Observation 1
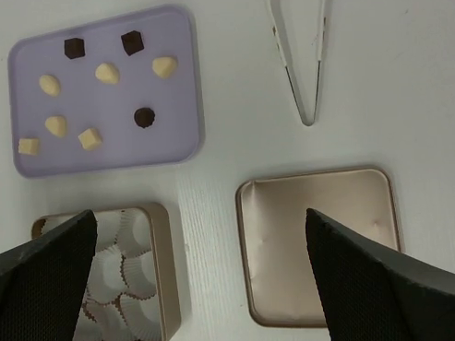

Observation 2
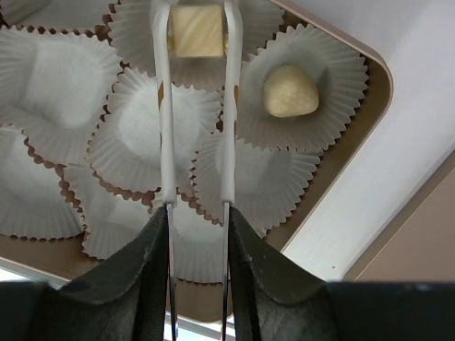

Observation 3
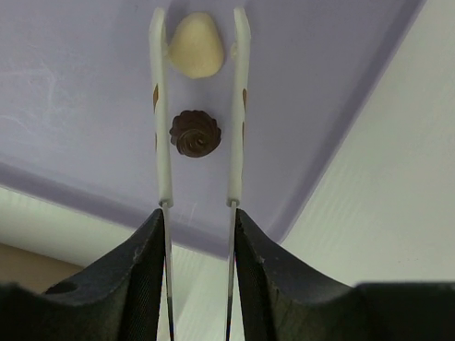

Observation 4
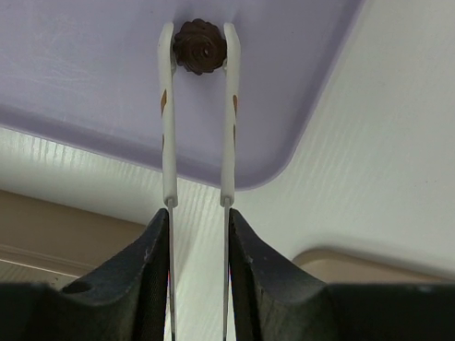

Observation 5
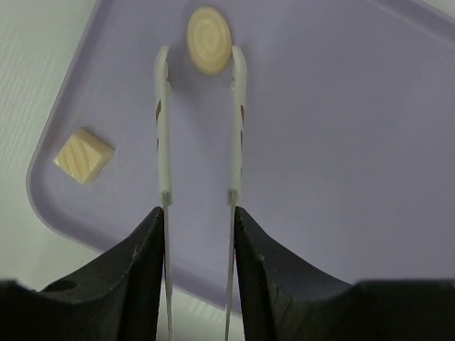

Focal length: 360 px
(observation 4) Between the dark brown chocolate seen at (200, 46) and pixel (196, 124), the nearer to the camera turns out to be the dark brown chocolate seen at (200, 46).
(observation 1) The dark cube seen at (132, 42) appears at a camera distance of 50.0 cm.
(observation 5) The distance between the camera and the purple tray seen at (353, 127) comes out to 23.1 cm.
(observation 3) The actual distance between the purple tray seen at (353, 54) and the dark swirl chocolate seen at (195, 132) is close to 10.1 cm.
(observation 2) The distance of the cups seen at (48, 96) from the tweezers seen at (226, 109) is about 12.1 cm.
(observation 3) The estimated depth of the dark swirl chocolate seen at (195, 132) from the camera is 20.2 cm.
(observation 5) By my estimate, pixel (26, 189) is 21.9 cm from the camera.
